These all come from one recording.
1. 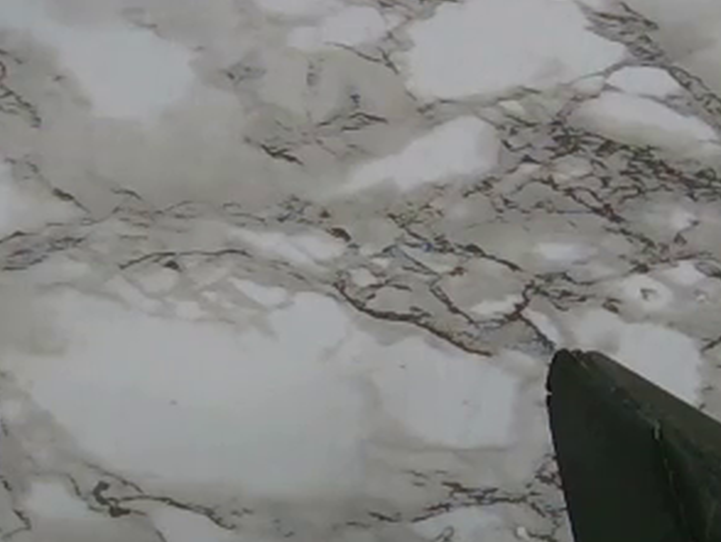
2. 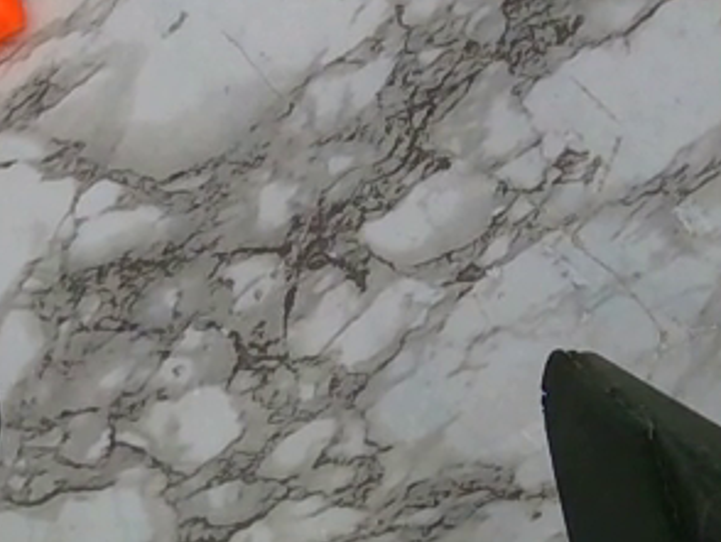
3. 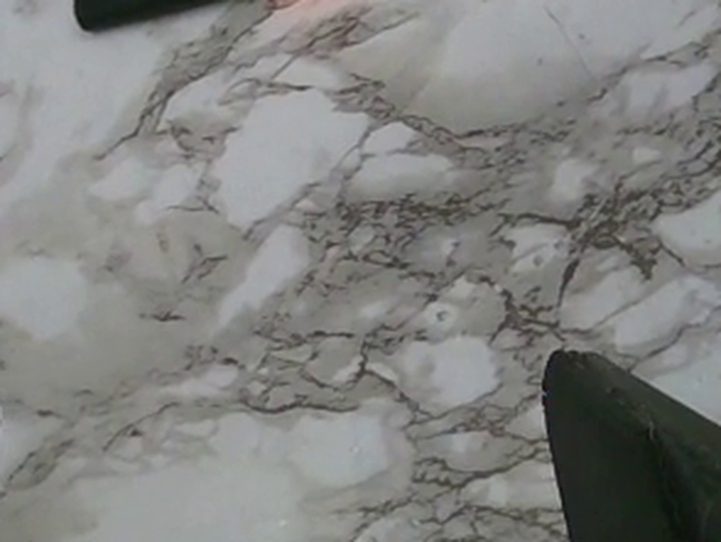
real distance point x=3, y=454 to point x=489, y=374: 0.171 m.
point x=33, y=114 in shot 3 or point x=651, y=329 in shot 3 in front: Point x=651, y=329 in shot 3.
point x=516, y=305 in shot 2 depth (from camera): 0.268 m.
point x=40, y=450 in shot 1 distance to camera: 0.204 m.
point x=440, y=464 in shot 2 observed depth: 0.266 m.
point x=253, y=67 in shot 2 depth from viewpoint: 0.300 m.
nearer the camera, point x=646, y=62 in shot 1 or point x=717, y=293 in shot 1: Point x=717, y=293 in shot 1.
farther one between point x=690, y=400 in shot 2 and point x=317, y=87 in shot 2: Point x=317, y=87 in shot 2.
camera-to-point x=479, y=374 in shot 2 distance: 0.267 m.
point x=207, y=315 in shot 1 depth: 0.219 m.
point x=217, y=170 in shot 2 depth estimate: 0.298 m.
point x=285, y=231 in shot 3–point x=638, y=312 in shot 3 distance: 0.116 m.
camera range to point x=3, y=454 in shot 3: 0.331 m.
